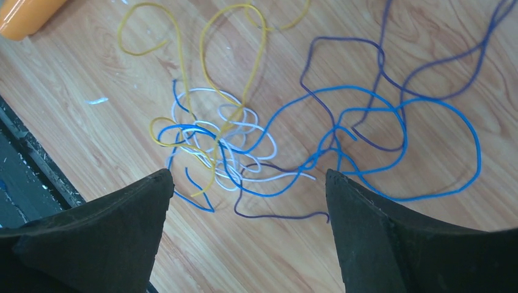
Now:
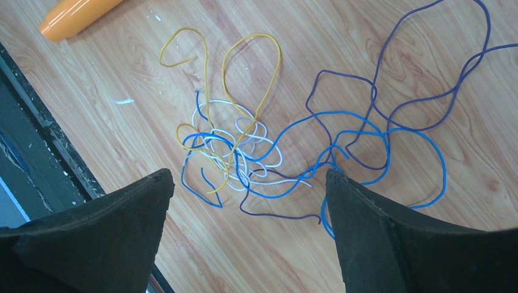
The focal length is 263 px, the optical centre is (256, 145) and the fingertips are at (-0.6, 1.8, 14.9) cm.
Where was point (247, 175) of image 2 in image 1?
[238, 172]
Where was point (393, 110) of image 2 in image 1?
[406, 78]
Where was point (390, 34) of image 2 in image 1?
out of view
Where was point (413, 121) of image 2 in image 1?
[432, 89]
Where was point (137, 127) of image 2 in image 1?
[114, 129]
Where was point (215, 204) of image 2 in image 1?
[207, 208]
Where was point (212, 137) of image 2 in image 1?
[192, 129]
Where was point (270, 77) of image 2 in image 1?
[255, 54]
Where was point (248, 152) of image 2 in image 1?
[238, 145]
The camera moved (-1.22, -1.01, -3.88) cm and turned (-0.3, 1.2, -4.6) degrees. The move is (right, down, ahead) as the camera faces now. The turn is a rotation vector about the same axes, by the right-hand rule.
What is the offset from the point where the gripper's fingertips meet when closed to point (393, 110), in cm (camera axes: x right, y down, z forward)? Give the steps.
Match in image 1: (406, 78)
Lens distortion: small
With the camera's turn undone = (406, 78) rotated by (0.3, -1.2, 4.6) degrees = (404, 89)
Shift in y = 89 - 110 = -21 px
Pixels from centre = 89 - 145 = -56 px
Depth = (focal length × move down - pixels from centre × move ahead) / shift = (263 × (-1.01) - (-56) × (-3.88)) / (-21) = (-265.63 - 217.28) / (-21) = -482.91 / (-21) = 23.0 cm
Right of the camera = (x - centre x) × depth / focal length = (393 - 256) × 23.0 / 263 = 12.0 cm
Down from the camera = (y - centre y) × depth / focal length = (110 - 145) × 23.0 / 263 = -3.1 cm
From the fingertips = (right, down, depth) - fingertips = (12.0, -3.1, 23.0) - (-0.6, 1.8, 14.9) = (12.6, -4.9, 8.1) cm
Between the fingers? no
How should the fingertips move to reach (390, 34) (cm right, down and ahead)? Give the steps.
Match in image 1: out of view, so can't triangulate
Estimated depth ≈ 21.7 cm
Right of the camera = (x - centre x) × depth / focal length = (390 - 256) × 21.7 / 263 = 11.1 cm
Down from the camera = (y - centre y) × depth / focal length = (34 - 145) × 21.7 / 263 = -9.2 cm
From the fingertips = (right, down, depth) - fingertips = (11.1, -9.2, 21.7) - (-0.6, 1.8, 14.9) = (11.7, -11.0, 6.8) cm
Between the fingers? no
